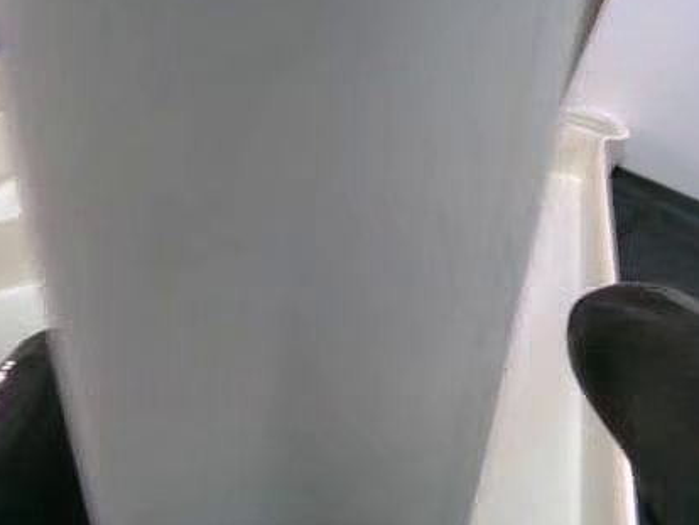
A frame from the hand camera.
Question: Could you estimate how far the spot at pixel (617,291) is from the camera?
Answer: approx. 97 millimetres

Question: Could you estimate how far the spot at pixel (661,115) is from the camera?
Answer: approx. 487 millimetres

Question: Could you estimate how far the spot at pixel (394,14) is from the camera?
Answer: approx. 45 millimetres

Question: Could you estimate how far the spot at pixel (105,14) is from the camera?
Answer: approx. 41 millimetres

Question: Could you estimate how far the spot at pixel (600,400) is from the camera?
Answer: approx. 93 millimetres

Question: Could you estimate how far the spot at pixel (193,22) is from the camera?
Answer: approx. 40 millimetres

